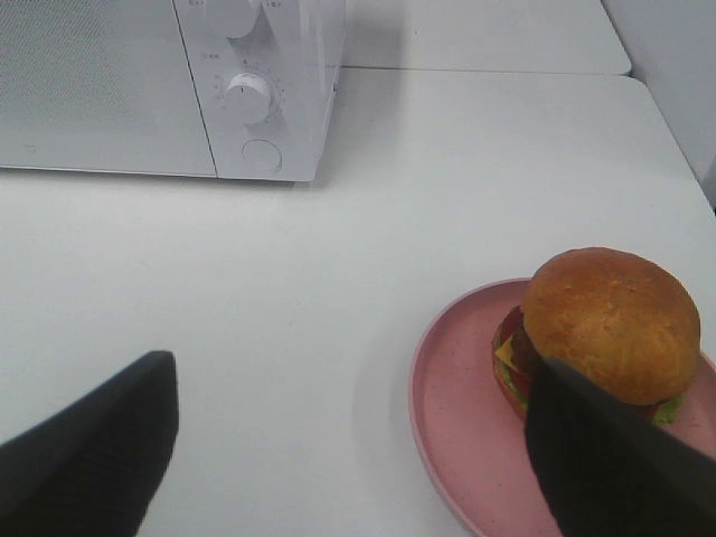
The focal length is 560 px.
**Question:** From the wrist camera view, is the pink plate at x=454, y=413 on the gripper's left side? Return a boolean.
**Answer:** False

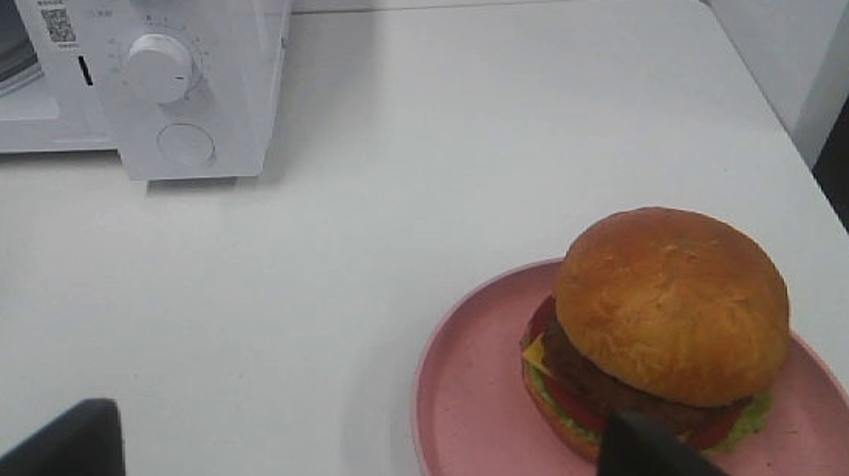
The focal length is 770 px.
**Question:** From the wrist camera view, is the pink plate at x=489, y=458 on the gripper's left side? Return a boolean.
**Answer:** False

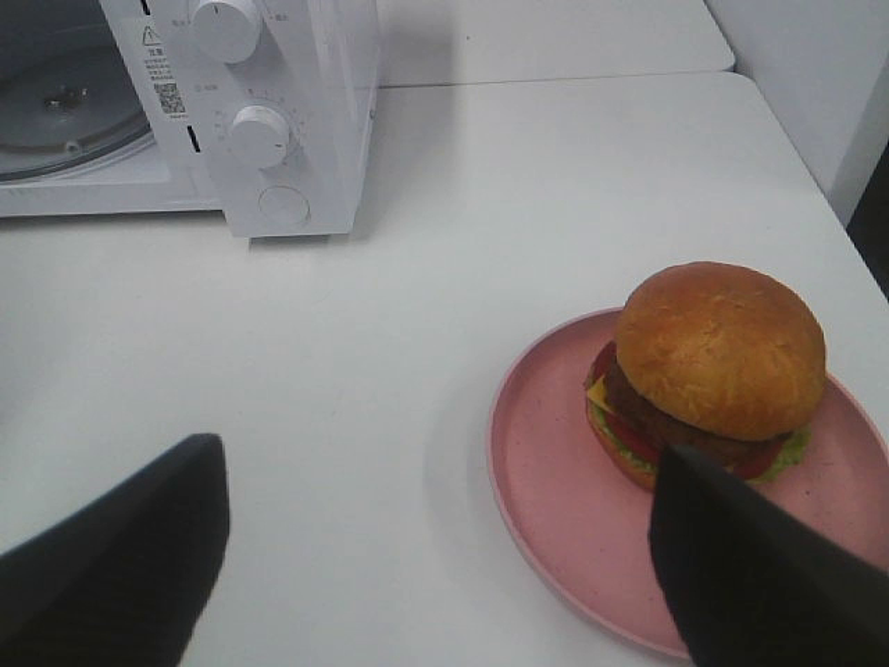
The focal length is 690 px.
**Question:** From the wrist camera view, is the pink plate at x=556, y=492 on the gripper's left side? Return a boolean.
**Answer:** False

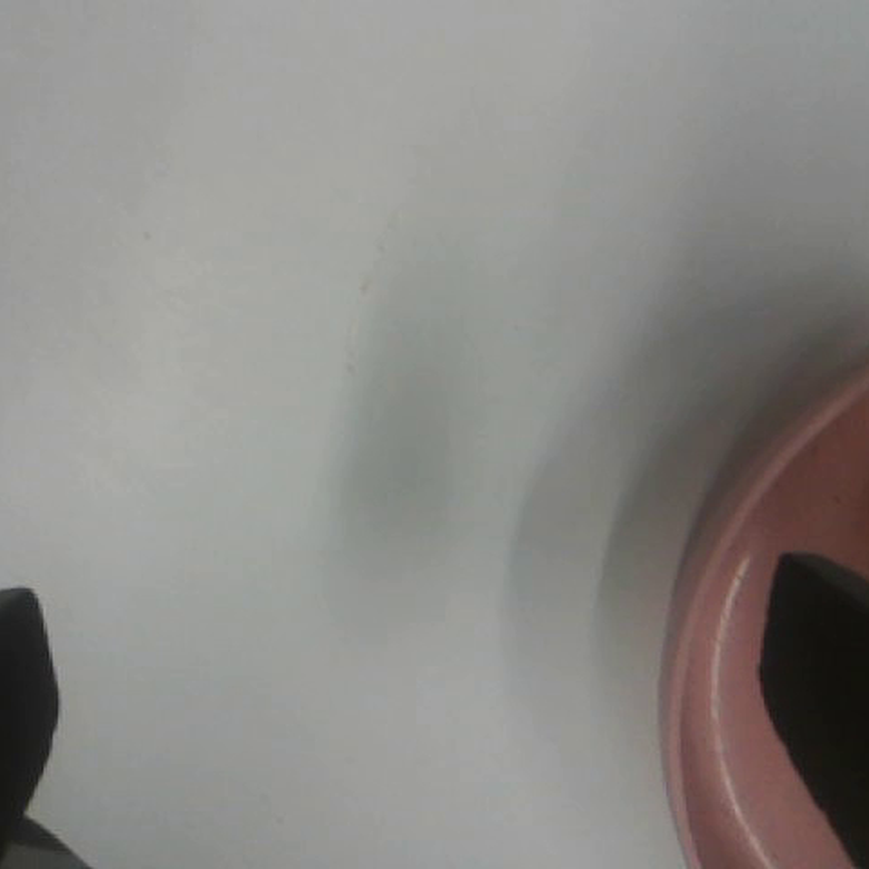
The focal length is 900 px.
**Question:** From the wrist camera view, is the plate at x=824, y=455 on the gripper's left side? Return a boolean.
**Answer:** False

